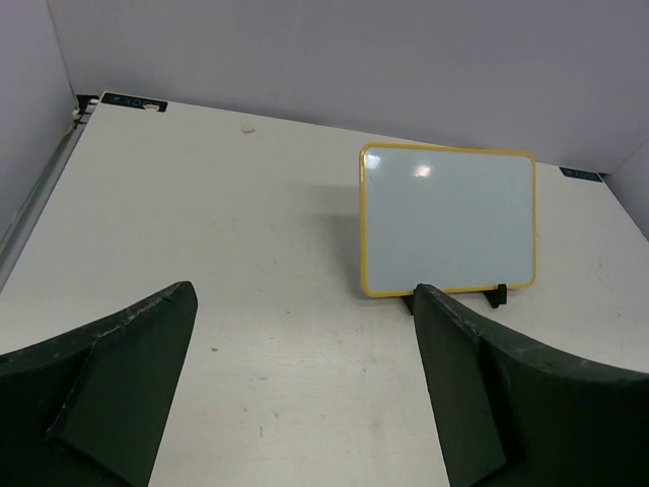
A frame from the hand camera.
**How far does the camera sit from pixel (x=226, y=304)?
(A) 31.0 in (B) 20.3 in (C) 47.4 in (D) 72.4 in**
B

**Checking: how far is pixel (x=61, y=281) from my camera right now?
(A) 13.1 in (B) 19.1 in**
B

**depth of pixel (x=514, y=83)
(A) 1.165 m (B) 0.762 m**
B

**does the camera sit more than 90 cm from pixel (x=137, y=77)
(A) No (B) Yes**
A

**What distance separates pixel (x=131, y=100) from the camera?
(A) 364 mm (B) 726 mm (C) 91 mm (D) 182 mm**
B

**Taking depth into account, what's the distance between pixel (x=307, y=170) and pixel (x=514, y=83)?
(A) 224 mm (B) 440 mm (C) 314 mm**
B

